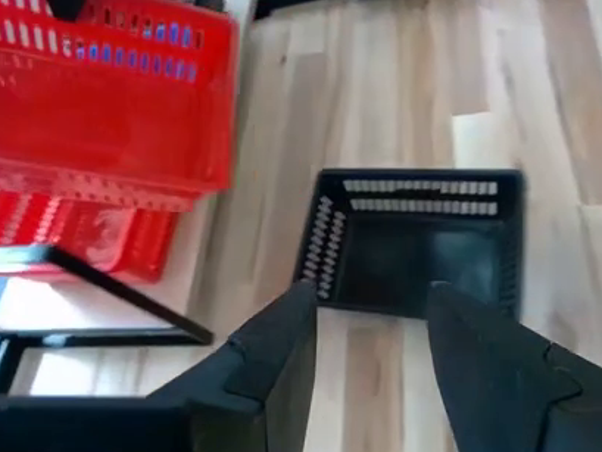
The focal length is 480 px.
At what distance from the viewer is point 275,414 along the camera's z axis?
0.206ft

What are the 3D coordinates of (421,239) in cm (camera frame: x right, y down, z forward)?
(10.0, 1.1, 38.8)

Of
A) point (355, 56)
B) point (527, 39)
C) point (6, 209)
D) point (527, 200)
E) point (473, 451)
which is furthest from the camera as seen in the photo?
point (355, 56)

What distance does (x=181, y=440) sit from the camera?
35 millimetres

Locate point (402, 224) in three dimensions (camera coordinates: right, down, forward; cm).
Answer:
(8.7, -0.1, 40.0)

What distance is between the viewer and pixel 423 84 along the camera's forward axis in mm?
464

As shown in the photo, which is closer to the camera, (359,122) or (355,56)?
(359,122)

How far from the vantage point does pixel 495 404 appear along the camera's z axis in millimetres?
70

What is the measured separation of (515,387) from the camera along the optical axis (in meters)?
0.064

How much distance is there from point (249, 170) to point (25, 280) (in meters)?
0.231

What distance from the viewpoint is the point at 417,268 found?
0.378 m

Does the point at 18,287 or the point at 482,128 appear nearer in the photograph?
the point at 482,128

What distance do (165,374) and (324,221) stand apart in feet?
0.622

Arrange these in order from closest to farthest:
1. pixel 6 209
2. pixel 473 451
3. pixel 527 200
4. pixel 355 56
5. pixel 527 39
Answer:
pixel 473 451 < pixel 527 200 < pixel 6 209 < pixel 527 39 < pixel 355 56

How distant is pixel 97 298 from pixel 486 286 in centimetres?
32.1

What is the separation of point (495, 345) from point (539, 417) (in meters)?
0.015

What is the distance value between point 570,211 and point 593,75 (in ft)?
0.460

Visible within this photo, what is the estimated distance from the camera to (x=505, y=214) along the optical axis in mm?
357

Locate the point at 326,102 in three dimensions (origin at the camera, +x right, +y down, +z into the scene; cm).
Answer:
(2.7, -13.0, 49.9)

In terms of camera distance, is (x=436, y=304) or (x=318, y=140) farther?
(x=318, y=140)

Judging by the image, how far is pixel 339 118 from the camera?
1.582 ft

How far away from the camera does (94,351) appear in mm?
454

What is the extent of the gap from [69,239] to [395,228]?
27.5 centimetres
